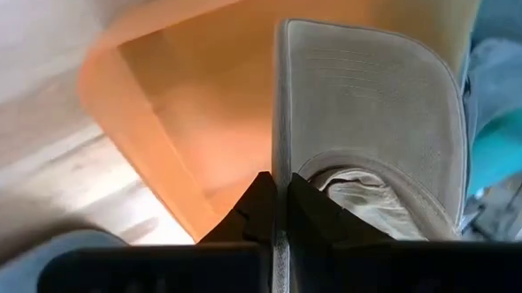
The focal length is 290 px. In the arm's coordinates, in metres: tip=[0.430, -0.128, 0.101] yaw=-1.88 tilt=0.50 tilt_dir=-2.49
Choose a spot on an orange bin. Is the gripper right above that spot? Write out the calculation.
Orange bin: at (188, 90)
Going straight down, the gripper lands at: (205, 74)
Offset right in the image ≈ -0.012 m
Offset up in the image ≈ -0.009 m
Image right, in the arm's axes = (cos(yaw), sin(yaw)) = (cos(-1.88), sin(-1.88)) = (-0.304, -0.953)
Image up, in the arm's axes = (-sin(yaw), cos(yaw)) = (0.953, -0.304)
Move = offset right * image right + offset up * image up = -0.012 * (-0.304, -0.953) + (-0.009) * (0.953, -0.304) = (-0.005, 0.014) m
Target = tip + move = (0.430, -0.128) + (-0.005, 0.014) = (0.425, -0.114) m
Distance to move = sqrt((-0.005)^2 + 0.014^2) = 0.015 m
Lined up (within 0.02 m)? 0.015 < 0.02, so yes
